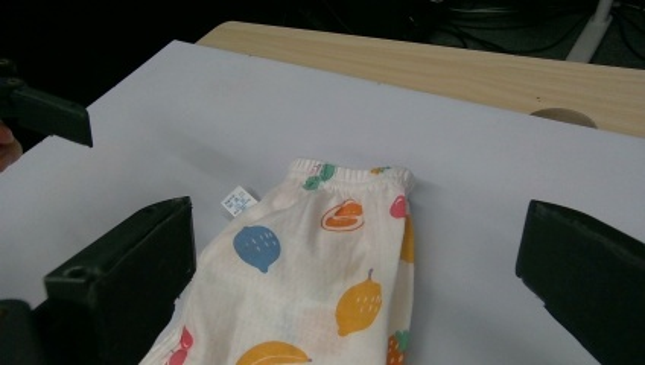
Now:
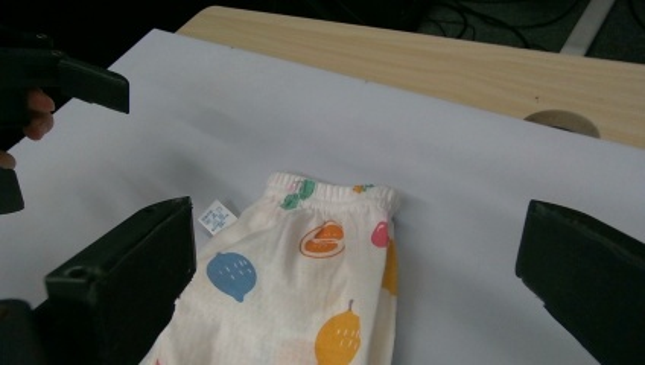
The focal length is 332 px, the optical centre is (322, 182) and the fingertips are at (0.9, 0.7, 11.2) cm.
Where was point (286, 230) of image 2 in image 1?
[309, 206]
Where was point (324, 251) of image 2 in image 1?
[345, 226]
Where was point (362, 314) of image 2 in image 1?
[382, 281]
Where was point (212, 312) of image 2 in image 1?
[236, 283]
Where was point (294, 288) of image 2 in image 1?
[316, 259]
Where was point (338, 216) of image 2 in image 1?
[357, 195]
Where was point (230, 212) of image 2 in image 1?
[251, 196]
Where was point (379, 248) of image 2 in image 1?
[397, 221]
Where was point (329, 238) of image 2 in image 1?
[349, 214]
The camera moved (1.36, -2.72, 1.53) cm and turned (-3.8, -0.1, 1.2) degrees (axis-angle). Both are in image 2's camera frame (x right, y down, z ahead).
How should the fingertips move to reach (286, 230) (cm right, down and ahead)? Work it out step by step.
Same point in image 1: (309, 206)
Lens distortion: small
Without the rotation = (309, 206) rotated by (3.8, 0.1, -1.2) degrees = (310, 184)
Parallax in y = 184 - 230 = -46 px
Pixels from centre = 184 - 182 = 2 px
Depth = (focal length · move down - pixels from centre · move ahead) / parallax = (332 · (-2.72) - 2 · 1.53) / (-46) = (-903.04 - 3.06) / (-46) = -906.1 / (-46) = 19.7 cm
Right of the camera = (x - centre x) · depth / focal length = (286 - 322) · 19.7 / 332 = -2.1 cm
Down from the camera = (y - centre y) · depth / focal length = (230 - 182) · 19.7 / 332 = 2.8 cm
Offset = (right, down, depth) - fingertips = (-2.1, 2.8, 19.7) - (0.9, 0.7, 11.2) = (-3.0, 2.1, 8.5) cm
If I closed now, would that point be between the fingertips? no
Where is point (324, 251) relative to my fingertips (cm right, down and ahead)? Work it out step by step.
Same point in image 1: (345, 226)
Lens distortion: small
Without the rotation = (345, 226) rotated by (3.8, 0.1, -1.2) degrees = (346, 203)
Parallax in y = 203 - 251 = -48 px
Pixels from centre = 203 - 182 = 21 px
Depth = (focal length · move down - pixels from centre · move ahead) / parallax = (332 · (-2.72) - 21 · 1.53) / (-48) = (-903.04 - 32.13) / (-48) = -935.17 / (-48) = 19.5 cm
Right of the camera = (x - centre x) · depth / focal length = (324 - 322) · 19.5 / 332 = 0.1 cm
Down from the camera = (y - centre y) · depth / focal length = (251 - 182) · 19.5 / 332 = 4.1 cm
Offset = (right, down, depth) - fingertips = (0.1, 4.1, 19.5) - (0.9, 0.7, 11.2) = (-0.8, 3.4, 8.3) cm
If I closed now, would that point be between the fingertips? no
